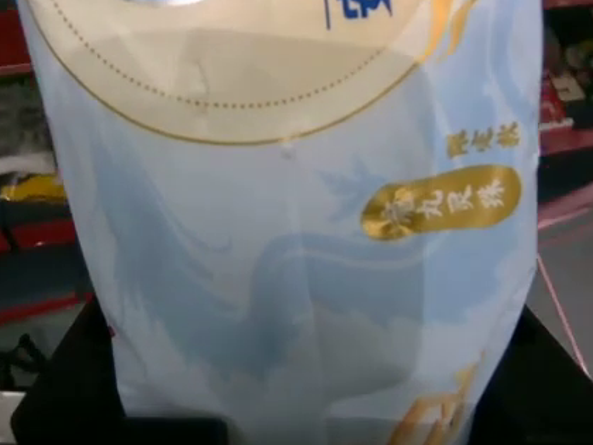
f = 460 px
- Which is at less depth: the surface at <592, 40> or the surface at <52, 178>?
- the surface at <52, 178>
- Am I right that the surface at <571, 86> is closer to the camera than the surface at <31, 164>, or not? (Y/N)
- N
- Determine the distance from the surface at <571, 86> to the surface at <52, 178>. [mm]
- 891 mm
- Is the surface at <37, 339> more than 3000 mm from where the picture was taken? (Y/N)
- N
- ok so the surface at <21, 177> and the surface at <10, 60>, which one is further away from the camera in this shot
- the surface at <21, 177>
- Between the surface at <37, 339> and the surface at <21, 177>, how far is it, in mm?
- 572 mm
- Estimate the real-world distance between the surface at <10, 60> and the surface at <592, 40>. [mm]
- 991 mm
